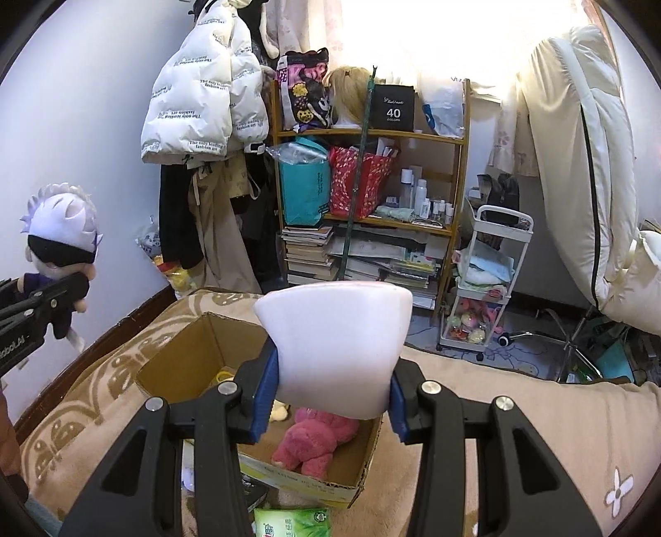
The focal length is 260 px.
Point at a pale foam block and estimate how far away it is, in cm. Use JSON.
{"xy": [335, 343], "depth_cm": 9.1}
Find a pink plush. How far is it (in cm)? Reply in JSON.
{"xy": [318, 438], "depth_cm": 22.5}
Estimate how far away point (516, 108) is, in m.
0.607
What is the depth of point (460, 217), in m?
0.773
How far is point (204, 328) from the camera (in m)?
0.307
